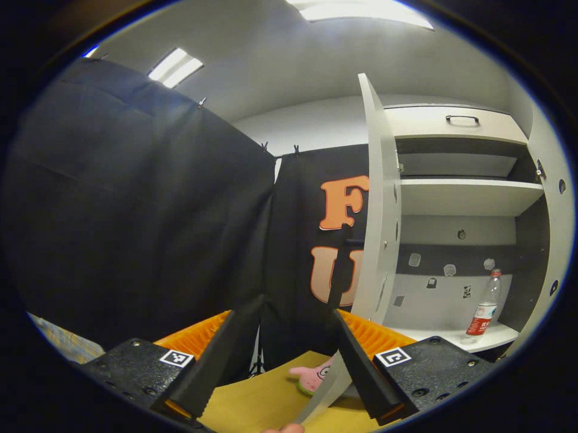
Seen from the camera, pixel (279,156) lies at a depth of 112.9 cm.
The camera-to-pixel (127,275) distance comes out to 44.5 cm.
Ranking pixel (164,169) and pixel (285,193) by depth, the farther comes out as pixel (285,193).
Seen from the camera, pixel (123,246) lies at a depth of 45.5 cm.
